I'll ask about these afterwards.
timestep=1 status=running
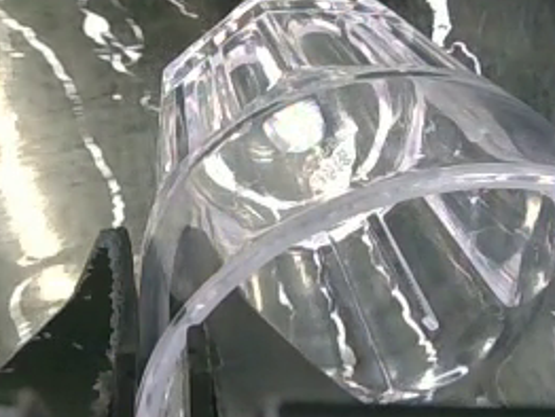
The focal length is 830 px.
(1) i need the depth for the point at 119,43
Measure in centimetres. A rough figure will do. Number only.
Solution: 23
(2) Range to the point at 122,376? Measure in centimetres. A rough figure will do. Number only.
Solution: 9
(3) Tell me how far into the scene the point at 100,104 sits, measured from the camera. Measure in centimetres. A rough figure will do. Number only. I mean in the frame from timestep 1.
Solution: 24
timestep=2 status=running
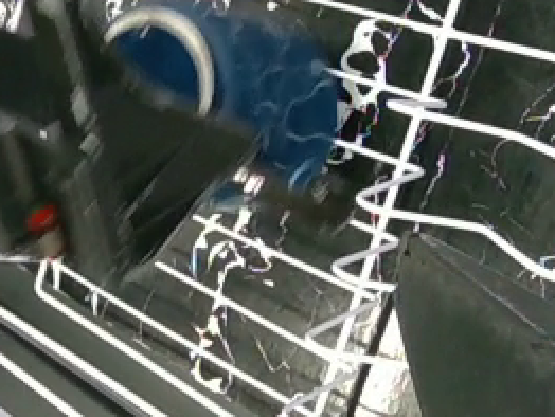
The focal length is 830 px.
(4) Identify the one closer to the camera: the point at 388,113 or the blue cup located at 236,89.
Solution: blue cup located at 236,89
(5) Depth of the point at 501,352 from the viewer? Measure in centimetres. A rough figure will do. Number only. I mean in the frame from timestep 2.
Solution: 11
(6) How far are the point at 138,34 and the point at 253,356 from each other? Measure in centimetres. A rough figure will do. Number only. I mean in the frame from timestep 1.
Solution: 16
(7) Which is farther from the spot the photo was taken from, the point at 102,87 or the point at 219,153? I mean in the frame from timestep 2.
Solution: point at 219,153
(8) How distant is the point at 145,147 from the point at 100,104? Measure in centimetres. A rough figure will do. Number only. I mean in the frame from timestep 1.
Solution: 2
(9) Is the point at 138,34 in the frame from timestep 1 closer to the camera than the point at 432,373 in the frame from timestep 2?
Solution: No.
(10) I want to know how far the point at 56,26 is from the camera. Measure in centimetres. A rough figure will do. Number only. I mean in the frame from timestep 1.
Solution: 22
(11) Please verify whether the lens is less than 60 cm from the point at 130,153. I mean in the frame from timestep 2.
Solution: Yes.
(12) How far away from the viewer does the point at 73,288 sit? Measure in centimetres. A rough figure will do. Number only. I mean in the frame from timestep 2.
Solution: 48
